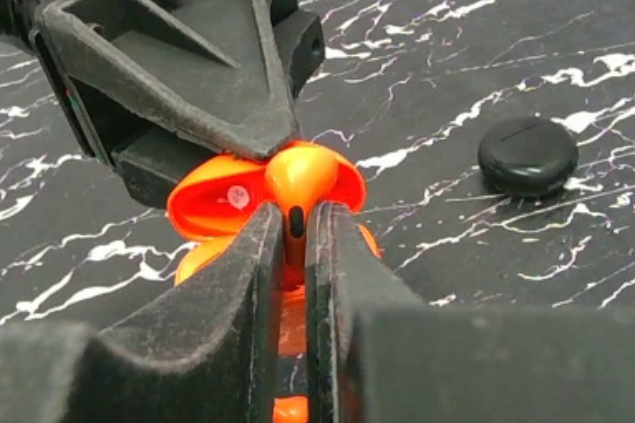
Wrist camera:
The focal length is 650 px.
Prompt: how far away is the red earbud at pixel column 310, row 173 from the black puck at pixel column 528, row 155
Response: The red earbud lies at a distance from the black puck of about 20.5 centimetres.

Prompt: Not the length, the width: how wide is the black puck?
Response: The real-world width of the black puck is close to 4.8 centimetres.

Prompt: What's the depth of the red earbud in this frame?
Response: From where the picture was taken, the red earbud is about 14.5 centimetres away.

